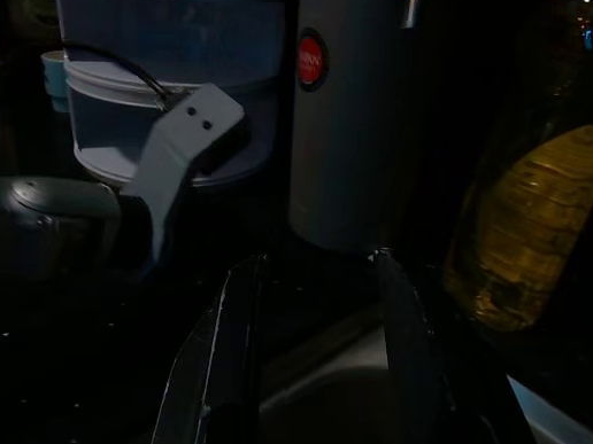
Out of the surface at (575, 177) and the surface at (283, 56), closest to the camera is the surface at (575, 177).
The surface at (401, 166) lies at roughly thirty-seven centimetres from the camera.
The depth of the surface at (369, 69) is thirty-three centimetres.
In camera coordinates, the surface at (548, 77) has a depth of twenty-nine centimetres.
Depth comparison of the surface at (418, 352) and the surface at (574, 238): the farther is the surface at (574, 238).
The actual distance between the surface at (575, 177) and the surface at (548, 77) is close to seven centimetres.
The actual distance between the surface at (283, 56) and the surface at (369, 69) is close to twenty centimetres.
